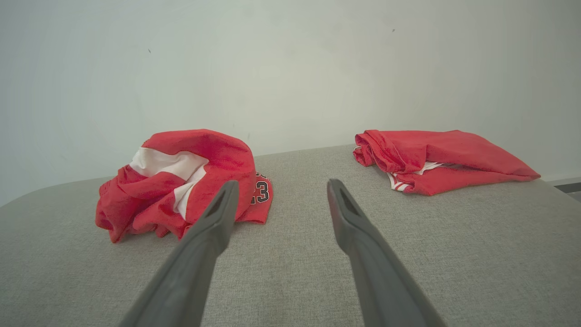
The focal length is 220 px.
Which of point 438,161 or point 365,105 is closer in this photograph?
point 438,161

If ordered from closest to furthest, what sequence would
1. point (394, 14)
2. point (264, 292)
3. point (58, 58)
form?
point (264, 292) → point (394, 14) → point (58, 58)

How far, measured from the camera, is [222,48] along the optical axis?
524 mm

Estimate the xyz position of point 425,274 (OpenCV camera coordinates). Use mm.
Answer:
(118, 82, 192)

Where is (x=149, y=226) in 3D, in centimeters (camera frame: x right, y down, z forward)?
(-16.2, 5.2, 25.1)

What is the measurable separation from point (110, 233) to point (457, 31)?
76.6 centimetres

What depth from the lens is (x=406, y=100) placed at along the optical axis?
1.862ft

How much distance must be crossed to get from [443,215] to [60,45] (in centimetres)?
88.2

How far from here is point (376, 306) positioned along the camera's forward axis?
0.06 m

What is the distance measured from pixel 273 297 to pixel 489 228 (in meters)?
0.23

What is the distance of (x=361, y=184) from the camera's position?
31.5 centimetres

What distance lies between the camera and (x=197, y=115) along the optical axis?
0.60m

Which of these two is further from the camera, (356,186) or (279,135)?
(279,135)

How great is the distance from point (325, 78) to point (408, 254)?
47.0 centimetres

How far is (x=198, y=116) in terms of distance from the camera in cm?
59.8

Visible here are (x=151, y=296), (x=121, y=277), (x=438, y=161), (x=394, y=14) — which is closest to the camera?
(x=151, y=296)

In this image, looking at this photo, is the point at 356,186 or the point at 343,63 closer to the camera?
the point at 356,186

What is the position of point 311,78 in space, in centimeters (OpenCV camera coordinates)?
(5.0, -25.3, 55.2)

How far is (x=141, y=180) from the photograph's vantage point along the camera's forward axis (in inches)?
9.34

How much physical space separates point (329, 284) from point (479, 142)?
334mm

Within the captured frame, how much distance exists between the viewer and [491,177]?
28.3 cm

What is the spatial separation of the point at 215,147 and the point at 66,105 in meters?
0.65

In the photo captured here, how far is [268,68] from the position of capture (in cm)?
54.3
